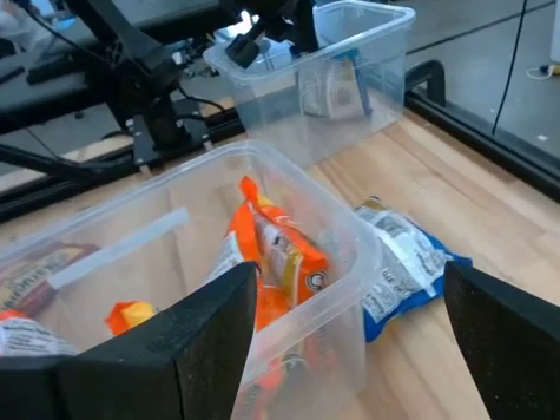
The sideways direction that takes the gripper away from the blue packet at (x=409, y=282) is left.
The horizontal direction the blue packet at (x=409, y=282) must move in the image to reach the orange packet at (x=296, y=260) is left.
